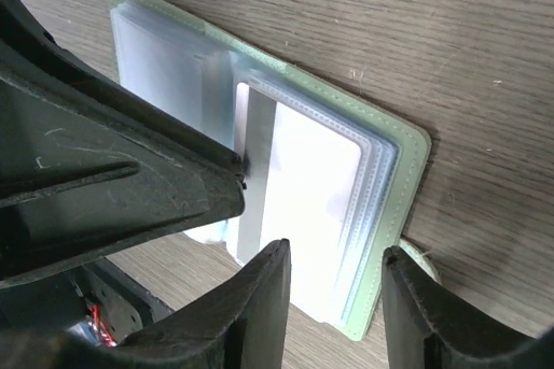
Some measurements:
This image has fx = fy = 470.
To bring the tool in line with the pale green cover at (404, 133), nudge it right.
The fingertips would come level with the pale green cover after a forward move of 2.4 centimeters.
